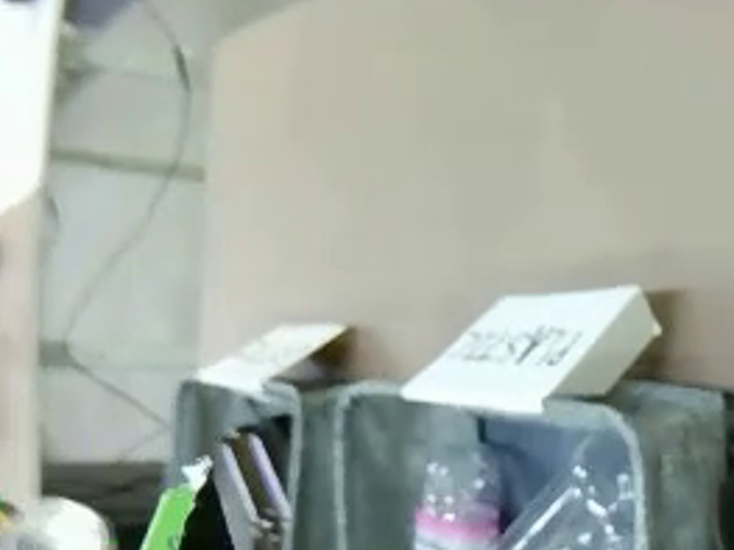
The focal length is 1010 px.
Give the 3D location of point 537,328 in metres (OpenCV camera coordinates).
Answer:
(0.099, 0.031, 0.588)

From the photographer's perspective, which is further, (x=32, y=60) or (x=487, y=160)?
(x=32, y=60)

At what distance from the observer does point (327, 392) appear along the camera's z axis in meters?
0.792

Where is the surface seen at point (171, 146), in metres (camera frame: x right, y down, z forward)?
(-0.626, -0.405, 3.193)

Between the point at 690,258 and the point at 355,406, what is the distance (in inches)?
9.79

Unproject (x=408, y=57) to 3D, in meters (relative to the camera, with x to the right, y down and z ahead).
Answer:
(0.033, -0.176, 0.811)

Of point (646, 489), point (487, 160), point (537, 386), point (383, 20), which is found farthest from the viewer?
point (383, 20)

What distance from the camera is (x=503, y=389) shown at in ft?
1.790

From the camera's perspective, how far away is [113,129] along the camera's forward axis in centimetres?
314.7

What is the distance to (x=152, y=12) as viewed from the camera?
13.273 feet

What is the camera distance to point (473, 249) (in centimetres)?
72.9

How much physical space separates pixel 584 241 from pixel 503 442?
14.1cm

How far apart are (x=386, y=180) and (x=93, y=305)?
2.440 metres

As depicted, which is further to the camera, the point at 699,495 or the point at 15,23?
the point at 15,23

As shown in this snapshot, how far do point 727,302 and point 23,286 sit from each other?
158.0cm

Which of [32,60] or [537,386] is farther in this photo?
[32,60]

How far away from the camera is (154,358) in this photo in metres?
3.141

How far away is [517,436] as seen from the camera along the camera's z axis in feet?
2.104

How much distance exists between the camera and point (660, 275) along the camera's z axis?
0.574 metres

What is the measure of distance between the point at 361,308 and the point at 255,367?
4.10 inches

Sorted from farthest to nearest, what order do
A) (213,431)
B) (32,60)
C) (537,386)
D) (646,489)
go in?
(32,60), (213,431), (537,386), (646,489)

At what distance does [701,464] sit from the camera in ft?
1.547

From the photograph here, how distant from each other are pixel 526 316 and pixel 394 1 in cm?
34.9
